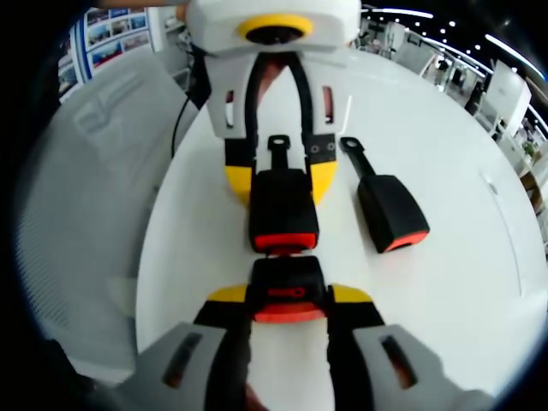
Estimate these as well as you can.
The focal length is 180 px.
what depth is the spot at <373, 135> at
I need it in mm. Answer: 229 millimeters.
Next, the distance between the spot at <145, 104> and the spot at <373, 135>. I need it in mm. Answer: 340 millimeters.
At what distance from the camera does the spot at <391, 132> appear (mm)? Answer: 239 millimeters.
